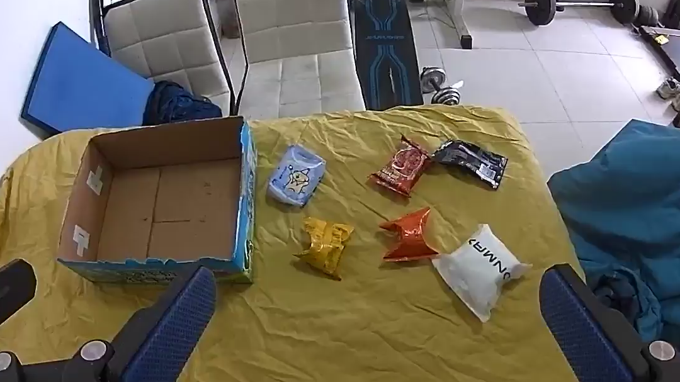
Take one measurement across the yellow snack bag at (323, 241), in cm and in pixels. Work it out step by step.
True span ≈ 7.4 cm
Edge pixels: (317, 268), (328, 223)
Span in pixels = √((328 − 317)² + (268 − 223)²) = 46 px
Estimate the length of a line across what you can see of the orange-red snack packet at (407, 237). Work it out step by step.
True span ≈ 6.8 cm
Edge pixels: (403, 216), (412, 259)
Span in pixels = √((412 − 403)² + (259 − 216)²) = 44 px
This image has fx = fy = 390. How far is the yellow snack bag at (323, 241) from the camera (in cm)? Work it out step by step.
Depth = focal length × true span / span in pixels = 390 × 7.4 / 46 = 62.7 cm
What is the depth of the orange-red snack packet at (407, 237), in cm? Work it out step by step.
Depth = focal length × true span / span in pixels = 390 × 6.8 / 44 = 60.3 cm
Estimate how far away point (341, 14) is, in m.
1.291
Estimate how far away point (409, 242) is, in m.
0.569
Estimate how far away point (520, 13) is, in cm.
237.8
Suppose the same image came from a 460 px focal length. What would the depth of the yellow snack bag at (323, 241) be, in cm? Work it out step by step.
Depth = focal length × true span / span in pixels = 460 × 7.4 / 46 = 74.0 cm
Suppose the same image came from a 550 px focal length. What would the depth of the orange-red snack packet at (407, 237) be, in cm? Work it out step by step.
Depth = focal length × true span / span in pixels = 550 × 6.8 / 44 = 85.0 cm
